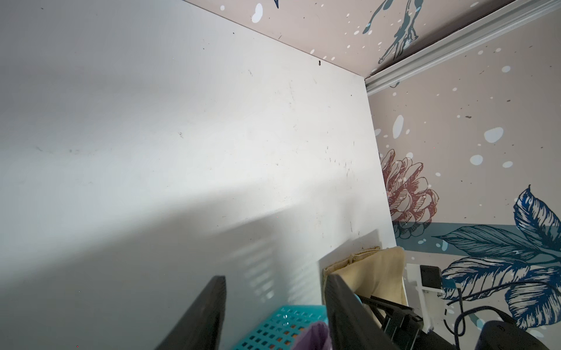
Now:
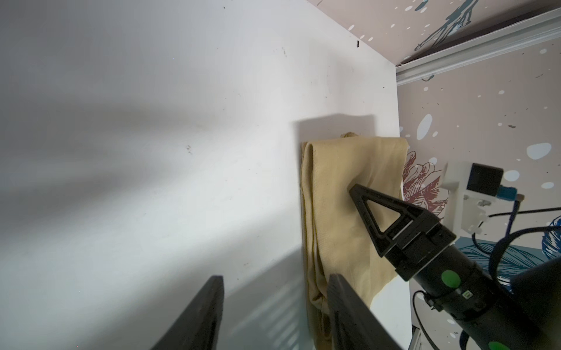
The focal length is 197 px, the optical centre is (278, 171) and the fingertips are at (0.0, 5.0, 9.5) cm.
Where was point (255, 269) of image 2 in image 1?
[231, 222]
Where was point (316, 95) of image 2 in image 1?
[281, 102]
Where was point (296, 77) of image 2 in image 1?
[261, 89]
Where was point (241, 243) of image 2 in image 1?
[219, 201]
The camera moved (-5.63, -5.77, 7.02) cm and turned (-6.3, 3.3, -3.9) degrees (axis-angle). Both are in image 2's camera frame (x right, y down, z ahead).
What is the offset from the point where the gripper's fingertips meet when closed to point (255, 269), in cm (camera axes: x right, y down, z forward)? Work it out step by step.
In image 1: (231, 222)
Lens distortion: small
With the camera's turn undone = (231, 222) rotated by (6.3, -3.3, 3.9) degrees = (217, 196)
Parallax in y = 196 - 269 = -73 px
Pixels from centre = 196 - 171 = 25 px
Depth = (focal length × move down - pixels from centre × move ahead) / parallax = (197 × (-5.77) - 25 × 7.02) / (-73) = (-1136.69 - 175.5) / (-73) = -1312.19 / (-73) = 18.0 cm
Right of the camera ≈ -2.1 cm
Down from the camera ≈ 8.4 cm
Offset = (right, down, depth) - fingertips = (-2.1, 8.4, 18.0) - (0.0, 5.0, 9.5) = (-2.1, 3.4, 8.5) cm
Between the fingers? no
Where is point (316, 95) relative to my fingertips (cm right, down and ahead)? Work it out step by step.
In image 1: (281, 102)
Lens distortion: small
With the camera's turn undone = (281, 102) rotated by (6.3, -3.3, 3.9) degrees = (275, 77)
Parallax in x = 275 - 316 = -41 px
Pixels from centre = 275 - 278 = -3 px
Depth = (focal length × move right - pixels from centre × move ahead) / parallax = (197 × (-5.63) - (-3) × 7.02) / (-41) = (-1109.11 - (-21.06)) / (-41) = -1088.05 / (-41) = 26.5 cm
Right of the camera ≈ 5.3 cm
Down from the camera ≈ -9.6 cm
Offset = (right, down, depth) - fingertips = (5.3, -9.6, 26.5) - (0.0, 5.0, 9.5) = (5.3, -14.6, 17.0) cm
Between the fingers? no
